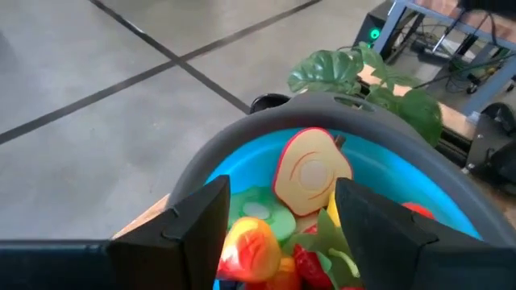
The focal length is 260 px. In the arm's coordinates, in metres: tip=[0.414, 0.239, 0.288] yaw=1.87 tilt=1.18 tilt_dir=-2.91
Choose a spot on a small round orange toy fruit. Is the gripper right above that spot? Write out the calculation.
Small round orange toy fruit: at (251, 250)
Spot straight below the gripper: (271, 225)
Gap right in the picture ≈ -0.009 m
Gap up in the picture ≈ -0.013 m
Picture right, in the arm's axes = (cos(yaw), sin(yaw)) = (cos(1.87), sin(1.87)) = (-0.295, 0.956)
Picture up, in the arm's axes = (-sin(yaw), cos(yaw)) = (-0.956, -0.295)
Move = gap right × picture right + gap up × picture up = -0.009 × (-0.295, 0.956) + (-0.013) × (-0.956, -0.295) = (0.015, -0.005) m
Goal = tip + move = (0.414, 0.239) + (0.015, -0.005) = (0.429, 0.234) m
Distance to move = √(0.015² + (-0.005)²) = 0.016 m
Lined up (within 0.02 m)? 0.016 < 0.02, so yes
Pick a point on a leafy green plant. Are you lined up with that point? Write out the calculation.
Leafy green plant: at (326, 72)
Spot straight below the gripper: (271, 225)
Gap right in the picture ≈ 0.065 m
Gap up in the picture ≈ 0.187 m
Picture right, in the arm's axes = (cos(yaw), sin(yaw)) = (cos(1.87), sin(1.87)) = (-0.295, 0.956)
Picture up, in the arm's axes = (-sin(yaw), cos(yaw)) = (-0.956, -0.295)
Move = gap right × picture right + gap up × picture up = 0.065 × (-0.295, 0.956) + 0.187 × (-0.956, -0.295) = (-0.198, 0.007) m
Goal = tip + move = (0.414, 0.239) + (-0.198, 0.007) = (0.216, 0.246) m
Distance to move = √((-0.198)² + 0.007²) = 0.198 m
Lined up (within 0.02 m)? 0.198 ≥ 0.02, so no
